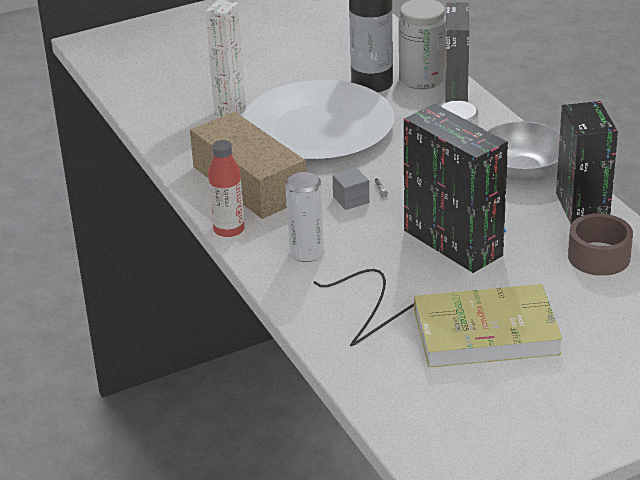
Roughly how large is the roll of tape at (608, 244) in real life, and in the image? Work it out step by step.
Physical size ~ 9.0 cm
Edge pixels: (569, 242), (631, 246)
Size in pixels = sqrt((631 - 569)**2 + (246 - 242)**2) = 62 px
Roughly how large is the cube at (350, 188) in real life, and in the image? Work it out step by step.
Physical size ~ 5.7 cm
Edge pixels: (345, 171), (356, 206)
Size in pixels = sqrt((356 - 345)**2 + (206 - 171)**2) = 37 px
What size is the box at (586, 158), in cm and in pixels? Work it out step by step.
Physical size ~ 17.4 cm
Edge pixels: (583, 215), (590, 102)
Size in pixels = sqrt((590 - 583)**2 + (215 - 102)**2) = 113 px
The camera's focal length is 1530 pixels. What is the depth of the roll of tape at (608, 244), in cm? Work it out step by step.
Depth = focal length * physical size / size in pixels = 1530 * 9.0 / 62 = 222.1 cm
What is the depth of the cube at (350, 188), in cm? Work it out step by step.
Depth = focal length * physical size / size in pixels = 1530 * 5.7 / 37 = 235.7 cm
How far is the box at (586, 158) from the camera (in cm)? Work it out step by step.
Depth = focal length * physical size / size in pixels = 1530 * 17.4 / 113 = 235.6 cm
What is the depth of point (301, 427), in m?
3.36
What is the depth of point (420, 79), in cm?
271.3
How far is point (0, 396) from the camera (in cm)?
347.8
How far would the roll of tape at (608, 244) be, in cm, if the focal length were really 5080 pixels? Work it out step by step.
Depth = focal length * physical size / size in pixels = 5080 * 9.0 / 62 = 737.4 cm
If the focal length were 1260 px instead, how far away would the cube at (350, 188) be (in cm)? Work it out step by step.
Depth = focal length * physical size / size in pixels = 1260 * 5.7 / 37 = 194.1 cm
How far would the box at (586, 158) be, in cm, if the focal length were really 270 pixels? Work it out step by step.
Depth = focal length * physical size / size in pixels = 270 * 17.4 / 113 = 41.6 cm
